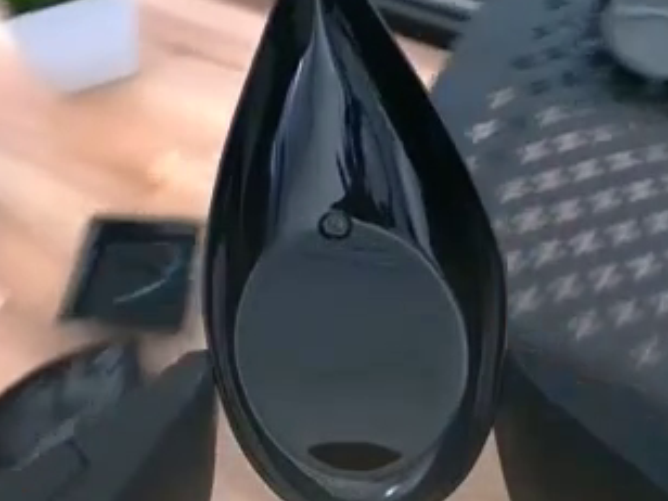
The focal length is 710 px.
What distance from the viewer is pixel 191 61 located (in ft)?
1.411

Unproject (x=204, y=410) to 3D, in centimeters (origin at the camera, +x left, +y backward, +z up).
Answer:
(1.7, -8.9, -2.1)

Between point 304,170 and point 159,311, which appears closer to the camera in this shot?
point 304,170

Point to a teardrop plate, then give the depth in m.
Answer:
(350,276), 0.100 m

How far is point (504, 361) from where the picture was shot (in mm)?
103

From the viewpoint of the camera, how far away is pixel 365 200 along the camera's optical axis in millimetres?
100

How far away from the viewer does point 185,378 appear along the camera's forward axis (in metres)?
0.089

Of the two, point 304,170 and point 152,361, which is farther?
point 152,361

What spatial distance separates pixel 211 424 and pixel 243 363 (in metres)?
0.010

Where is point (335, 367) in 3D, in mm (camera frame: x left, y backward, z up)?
(0, -99, -16)

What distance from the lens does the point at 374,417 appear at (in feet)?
0.324

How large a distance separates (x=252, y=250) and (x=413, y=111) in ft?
0.098

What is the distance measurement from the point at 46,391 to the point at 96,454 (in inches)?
10.17

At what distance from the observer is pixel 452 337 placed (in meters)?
0.100

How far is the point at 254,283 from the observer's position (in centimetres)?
10.1

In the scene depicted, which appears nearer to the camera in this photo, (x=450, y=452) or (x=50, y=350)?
(x=450, y=452)

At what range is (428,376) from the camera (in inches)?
3.91

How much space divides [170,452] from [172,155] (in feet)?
1.102
